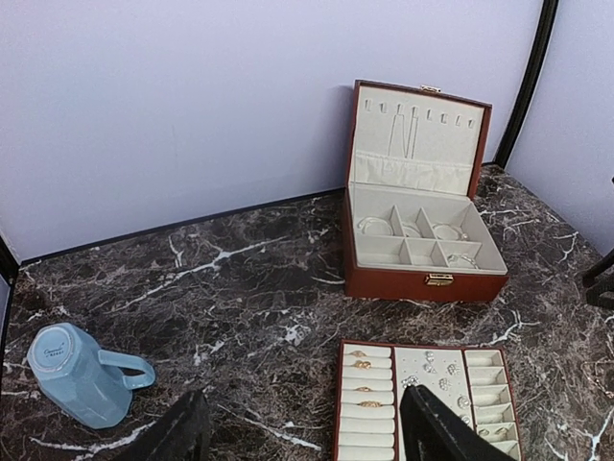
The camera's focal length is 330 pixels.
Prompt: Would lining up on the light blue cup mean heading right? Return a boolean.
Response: False

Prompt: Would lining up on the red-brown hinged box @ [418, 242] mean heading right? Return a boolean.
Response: True

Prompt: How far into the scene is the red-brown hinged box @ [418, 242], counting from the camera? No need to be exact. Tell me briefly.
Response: Roughly 18 in from the viewpoint.

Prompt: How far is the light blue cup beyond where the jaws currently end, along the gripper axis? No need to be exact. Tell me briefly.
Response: 3 in ahead.

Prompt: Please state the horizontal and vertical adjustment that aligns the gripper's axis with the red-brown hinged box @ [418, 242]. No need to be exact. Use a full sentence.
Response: Move the gripper 7 in to the right and 5 in down.

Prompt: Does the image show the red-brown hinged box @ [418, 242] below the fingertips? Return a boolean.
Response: False.

